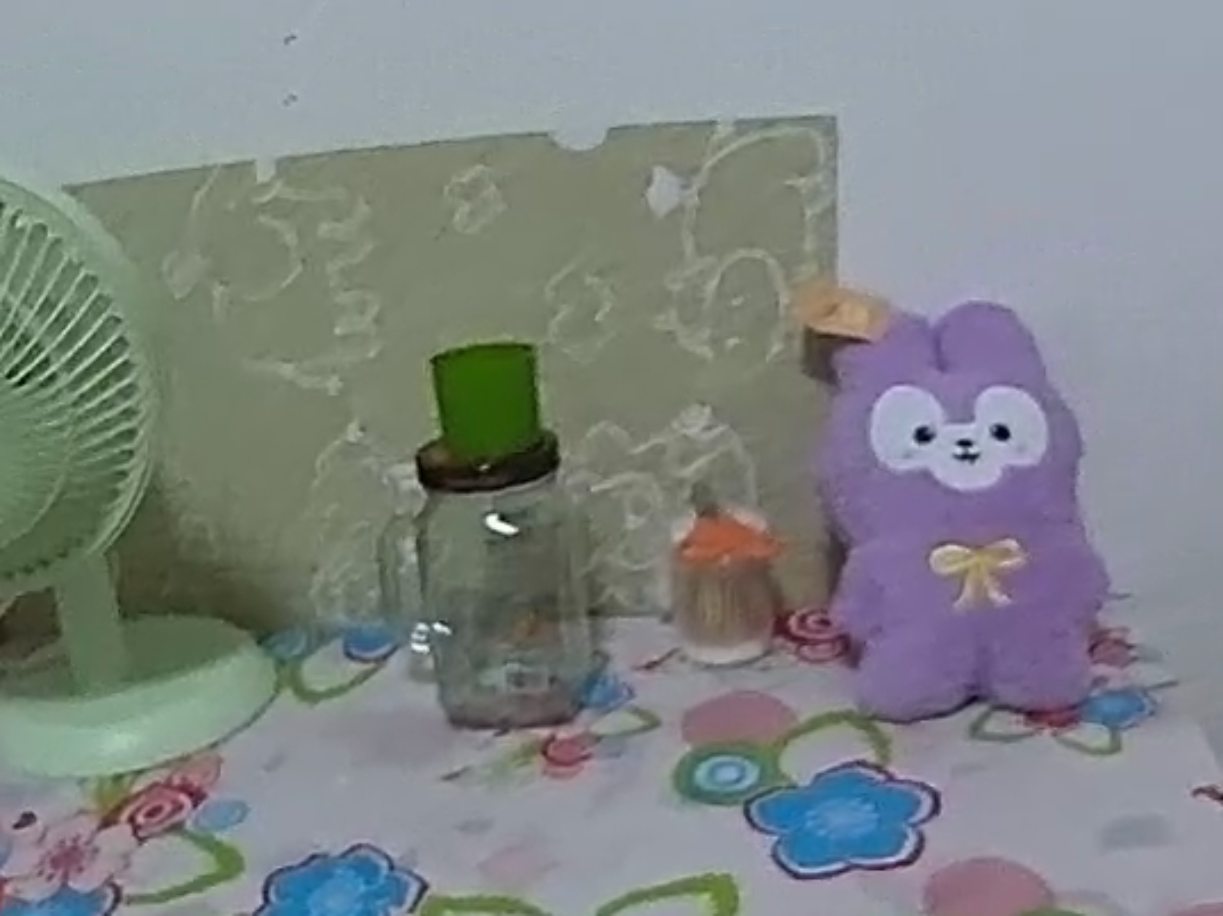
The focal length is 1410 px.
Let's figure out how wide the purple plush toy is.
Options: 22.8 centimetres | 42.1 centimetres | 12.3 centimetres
12.3 centimetres
